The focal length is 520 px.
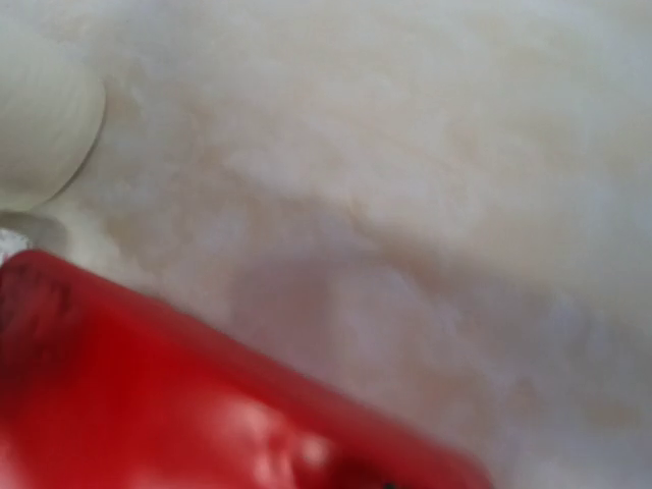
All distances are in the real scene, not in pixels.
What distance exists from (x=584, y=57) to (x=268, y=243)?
14.8 cm

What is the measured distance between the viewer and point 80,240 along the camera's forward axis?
257 millimetres

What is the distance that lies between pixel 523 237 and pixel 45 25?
383 mm

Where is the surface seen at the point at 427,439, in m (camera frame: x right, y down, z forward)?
(0.035, 0.064, 0.162)

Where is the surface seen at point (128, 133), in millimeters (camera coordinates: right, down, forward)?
(-105, -61, 271)

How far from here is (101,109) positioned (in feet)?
0.942

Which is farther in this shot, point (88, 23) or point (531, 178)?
point (88, 23)

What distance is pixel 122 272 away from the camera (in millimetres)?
237

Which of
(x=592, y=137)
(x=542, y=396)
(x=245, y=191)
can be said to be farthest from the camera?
(x=245, y=191)

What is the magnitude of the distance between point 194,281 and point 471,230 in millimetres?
116

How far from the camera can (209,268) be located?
0.219 metres

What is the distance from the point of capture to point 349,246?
197 millimetres

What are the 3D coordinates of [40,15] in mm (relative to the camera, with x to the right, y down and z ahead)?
(-229, -187, 373)

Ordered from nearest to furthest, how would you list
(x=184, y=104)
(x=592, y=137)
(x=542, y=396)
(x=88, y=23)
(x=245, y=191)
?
(x=542, y=396) → (x=592, y=137) → (x=245, y=191) → (x=184, y=104) → (x=88, y=23)

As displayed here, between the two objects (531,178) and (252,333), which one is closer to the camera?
(531,178)

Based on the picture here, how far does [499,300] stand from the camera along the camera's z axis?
16.8 cm

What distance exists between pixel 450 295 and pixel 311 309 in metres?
0.052

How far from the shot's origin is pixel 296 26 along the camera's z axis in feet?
0.817

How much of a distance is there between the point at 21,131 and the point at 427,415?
235mm

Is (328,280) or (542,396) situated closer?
(542,396)

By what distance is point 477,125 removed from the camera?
0.193 m

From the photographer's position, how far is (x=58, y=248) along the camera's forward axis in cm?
26.3

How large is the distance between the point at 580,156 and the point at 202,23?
215 millimetres
